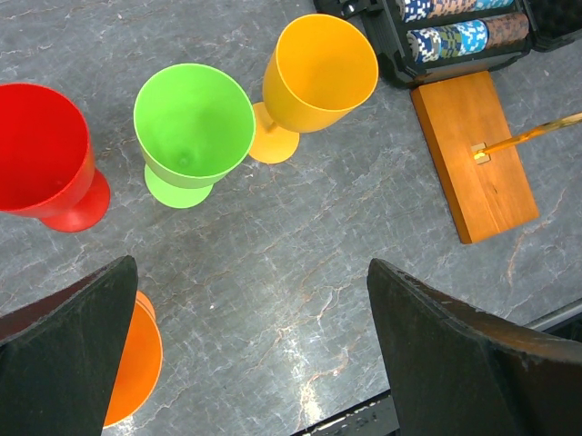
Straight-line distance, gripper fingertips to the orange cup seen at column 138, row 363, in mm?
150 mm

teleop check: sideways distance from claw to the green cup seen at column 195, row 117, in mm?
left: 52 mm

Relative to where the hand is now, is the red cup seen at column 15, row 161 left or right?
left

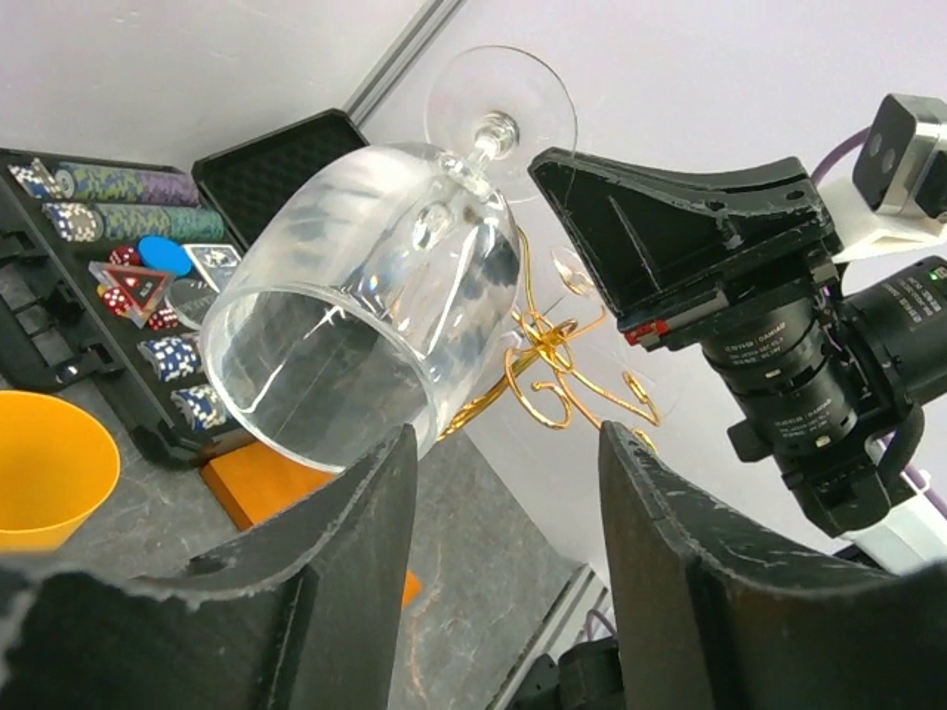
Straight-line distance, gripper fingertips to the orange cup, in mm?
357 mm

